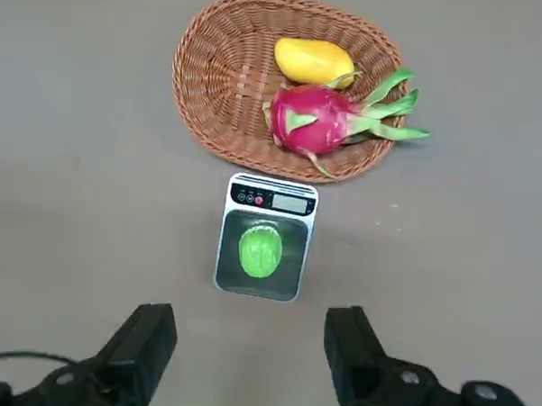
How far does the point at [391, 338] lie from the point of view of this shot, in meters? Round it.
about 0.62 m
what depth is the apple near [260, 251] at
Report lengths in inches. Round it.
about 20 in
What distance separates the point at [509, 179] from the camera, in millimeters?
about 565 mm
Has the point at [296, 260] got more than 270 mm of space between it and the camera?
yes
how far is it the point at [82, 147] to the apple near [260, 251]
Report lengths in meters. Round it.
about 0.36 m
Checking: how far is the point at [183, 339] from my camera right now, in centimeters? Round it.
about 64 cm
